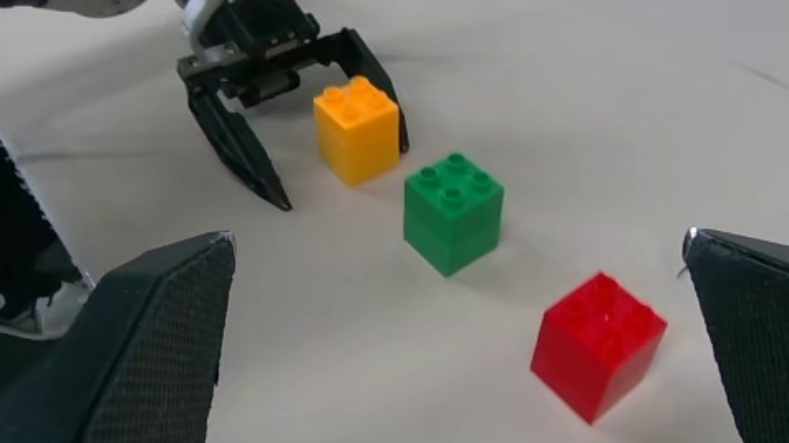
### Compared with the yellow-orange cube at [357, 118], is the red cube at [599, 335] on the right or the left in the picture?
Right

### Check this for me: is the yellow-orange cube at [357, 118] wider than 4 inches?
No

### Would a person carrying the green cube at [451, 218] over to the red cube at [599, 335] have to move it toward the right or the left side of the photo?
Right

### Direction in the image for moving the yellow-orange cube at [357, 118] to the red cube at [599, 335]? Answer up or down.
Down

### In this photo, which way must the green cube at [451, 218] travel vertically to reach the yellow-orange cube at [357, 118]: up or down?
Up

